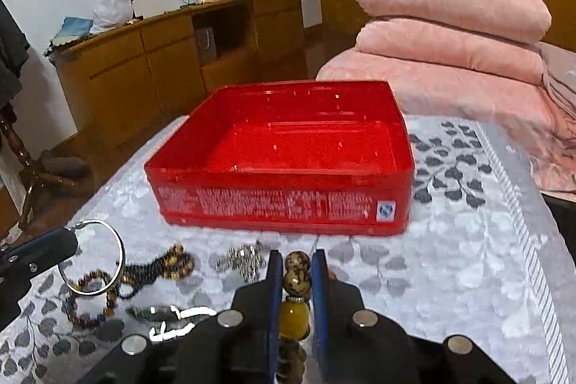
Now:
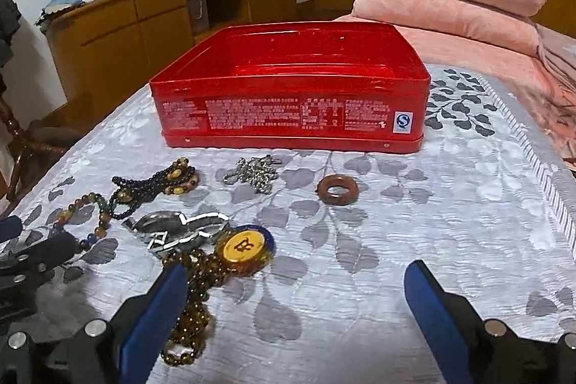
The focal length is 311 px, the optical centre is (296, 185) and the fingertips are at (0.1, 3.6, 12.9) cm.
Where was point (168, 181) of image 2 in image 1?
[165, 267]
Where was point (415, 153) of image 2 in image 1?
[400, 236]
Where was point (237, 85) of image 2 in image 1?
[225, 178]
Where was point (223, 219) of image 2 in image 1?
[212, 315]
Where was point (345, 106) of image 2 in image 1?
[328, 198]
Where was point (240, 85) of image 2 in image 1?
[228, 178]
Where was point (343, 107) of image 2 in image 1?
[326, 199]
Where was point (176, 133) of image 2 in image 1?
[173, 214]
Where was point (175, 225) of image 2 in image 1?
[171, 316]
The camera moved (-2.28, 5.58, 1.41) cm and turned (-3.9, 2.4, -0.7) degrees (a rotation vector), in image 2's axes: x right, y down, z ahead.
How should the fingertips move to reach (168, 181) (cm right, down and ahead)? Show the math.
In image 1: (165, 267)
Lens distortion: too large to triangulate
Estimated depth ≈ 23.0 cm
Right of the camera ≈ -10.1 cm
Down from the camera ≈ -0.3 cm
From the fingertips = (right, down, depth) - fingertips = (-10.1, -0.3, 23.0) - (0.1, 3.6, 12.9) = (-10.2, -3.9, 10.1) cm
Between the fingers? no
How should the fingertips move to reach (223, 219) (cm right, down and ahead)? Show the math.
In image 1: (212, 315)
Lens distortion: too large to triangulate
Estimated depth ≈ 18.8 cm
Right of the camera ≈ -4.6 cm
Down from the camera ≈ 2.1 cm
From the fingertips = (right, down, depth) - fingertips = (-4.6, 2.1, 18.8) - (0.1, 3.6, 12.9) = (-4.7, -1.5, 5.9) cm
Between the fingers? no
